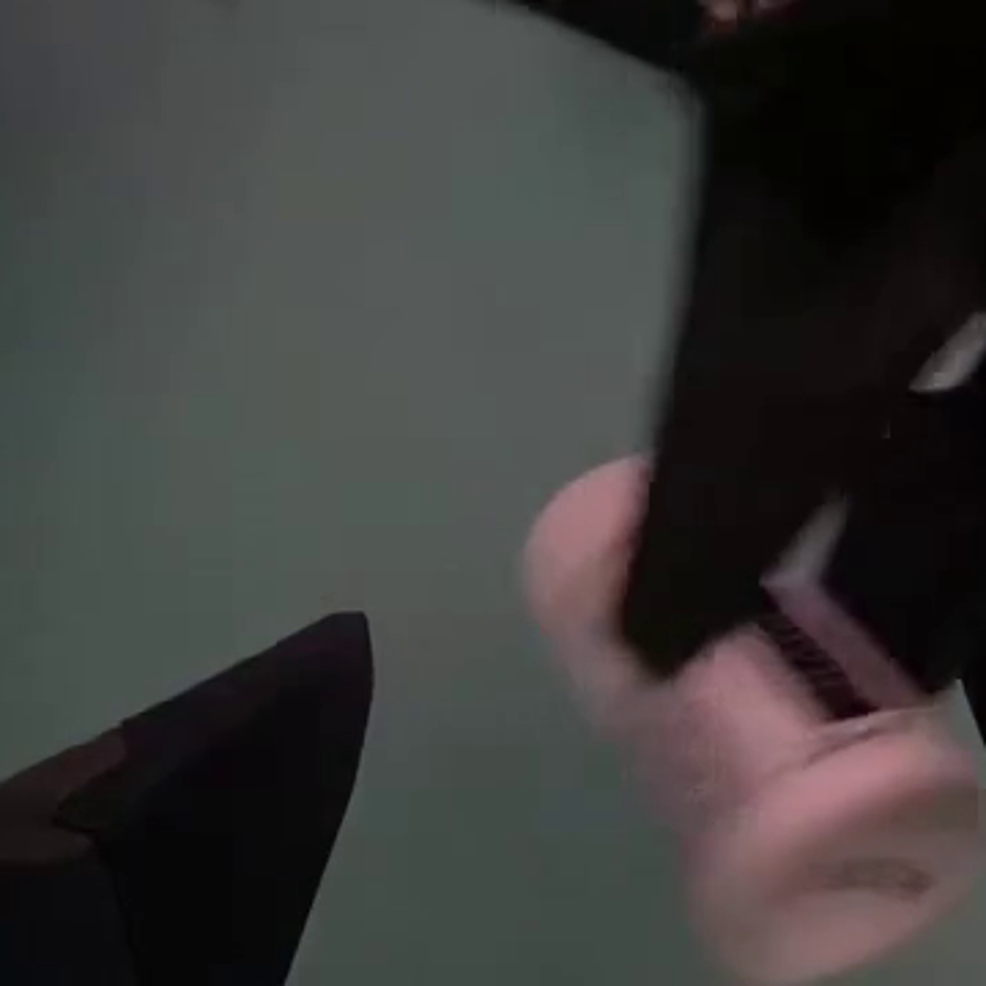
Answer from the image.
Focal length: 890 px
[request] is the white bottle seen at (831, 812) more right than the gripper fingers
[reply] Yes
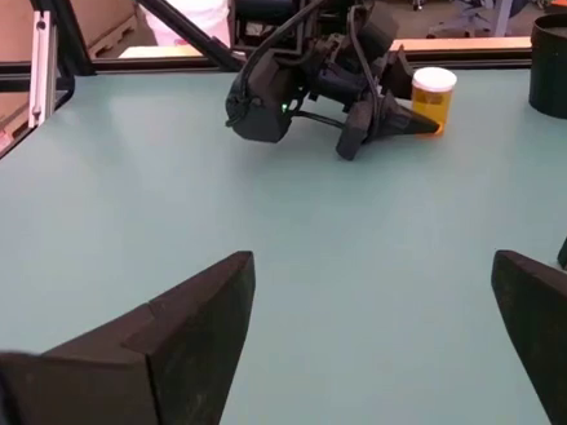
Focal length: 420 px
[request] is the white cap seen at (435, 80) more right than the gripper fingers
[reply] Yes
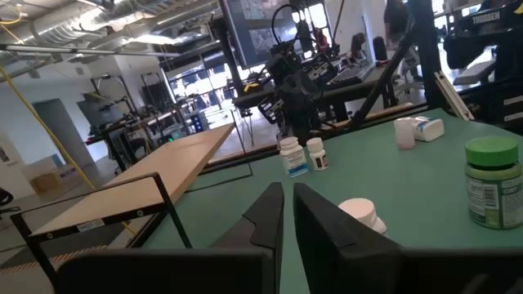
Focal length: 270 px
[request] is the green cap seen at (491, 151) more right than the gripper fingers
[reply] Yes
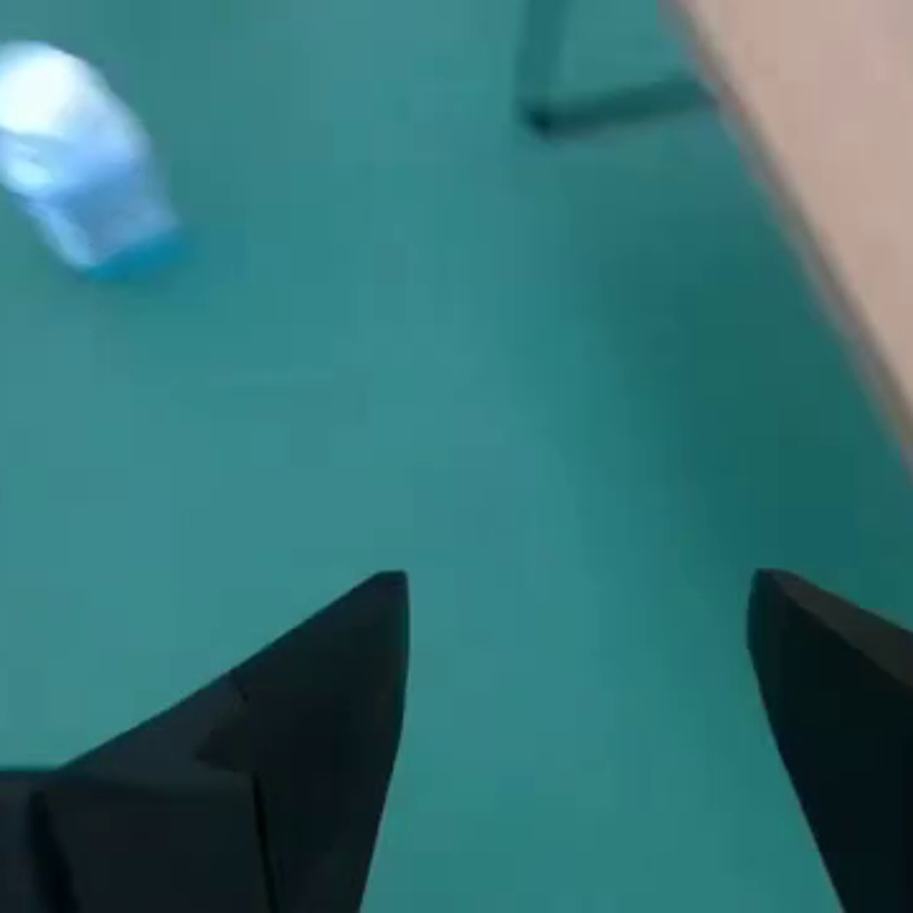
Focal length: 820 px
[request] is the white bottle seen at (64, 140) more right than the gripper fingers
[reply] No
